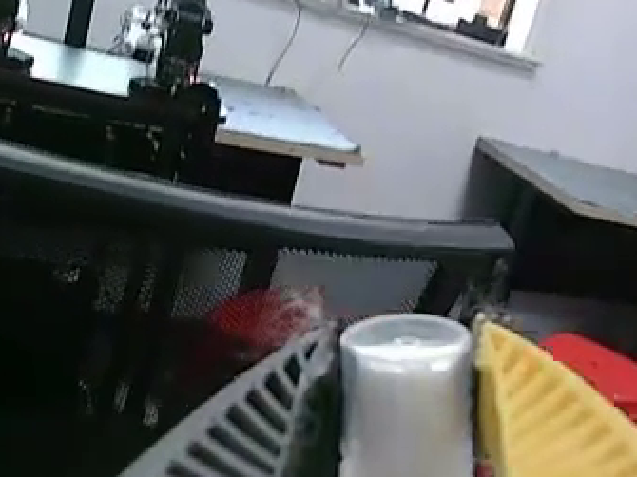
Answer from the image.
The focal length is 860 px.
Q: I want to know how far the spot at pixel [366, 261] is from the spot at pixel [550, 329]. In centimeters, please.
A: 216.1 cm.
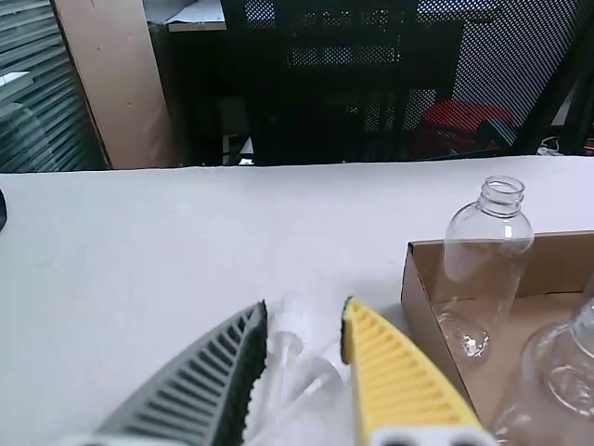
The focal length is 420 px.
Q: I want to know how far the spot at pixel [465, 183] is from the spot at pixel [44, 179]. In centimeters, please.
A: 48.0 cm.
